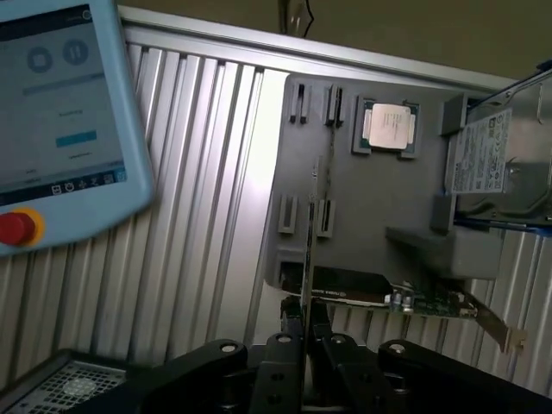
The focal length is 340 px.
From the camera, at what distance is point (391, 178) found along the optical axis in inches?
13.26

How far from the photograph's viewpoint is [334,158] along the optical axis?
337mm

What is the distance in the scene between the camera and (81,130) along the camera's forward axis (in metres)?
0.31

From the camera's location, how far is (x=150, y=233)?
13.77 inches

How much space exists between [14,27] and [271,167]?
26.9 cm

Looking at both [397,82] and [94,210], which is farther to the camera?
[397,82]

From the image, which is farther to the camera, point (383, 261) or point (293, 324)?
point (383, 261)

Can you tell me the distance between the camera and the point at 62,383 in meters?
0.31

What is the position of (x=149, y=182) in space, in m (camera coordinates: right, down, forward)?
(-0.116, -0.026, 0.313)

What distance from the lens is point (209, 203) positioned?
350 millimetres

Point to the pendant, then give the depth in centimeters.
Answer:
[60, 112], 31.1 centimeters

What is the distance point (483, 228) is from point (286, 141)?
19.5 cm

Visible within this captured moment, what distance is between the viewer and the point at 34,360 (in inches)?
13.82

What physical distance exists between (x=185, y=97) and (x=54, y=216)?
0.17 metres

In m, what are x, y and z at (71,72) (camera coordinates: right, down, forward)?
(-0.187, -0.126, 0.307)

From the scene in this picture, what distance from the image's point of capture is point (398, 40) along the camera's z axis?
3.928ft

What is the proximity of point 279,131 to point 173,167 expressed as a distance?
4.48 inches

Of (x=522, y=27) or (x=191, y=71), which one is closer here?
(x=191, y=71)
